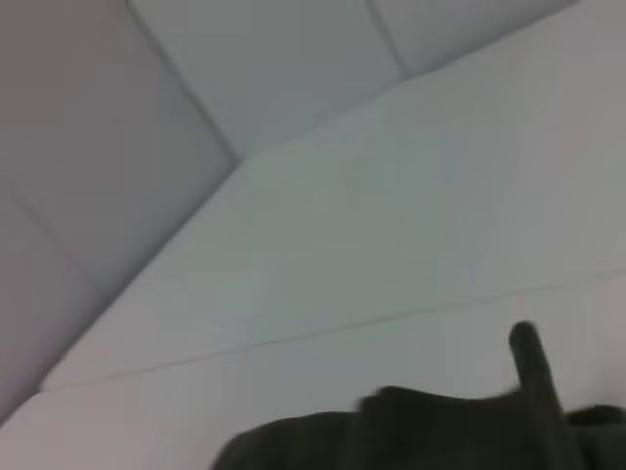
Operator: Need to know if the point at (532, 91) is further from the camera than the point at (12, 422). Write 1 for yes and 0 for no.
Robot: 0
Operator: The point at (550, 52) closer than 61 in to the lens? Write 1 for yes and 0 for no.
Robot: 1
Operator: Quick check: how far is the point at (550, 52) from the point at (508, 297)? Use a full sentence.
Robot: As the crow flies, the point at (550, 52) to the point at (508, 297) is 18.4 in.
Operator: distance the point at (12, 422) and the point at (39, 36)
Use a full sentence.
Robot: Measured point to point, the point at (12, 422) and the point at (39, 36) are 21.9 in apart.
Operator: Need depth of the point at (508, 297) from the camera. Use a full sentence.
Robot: The distance from the camera to the point at (508, 297) comes out to 15.1 in.
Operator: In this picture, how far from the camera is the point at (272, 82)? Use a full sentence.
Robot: The point at (272, 82) has a depth from the camera of 42.4 in.
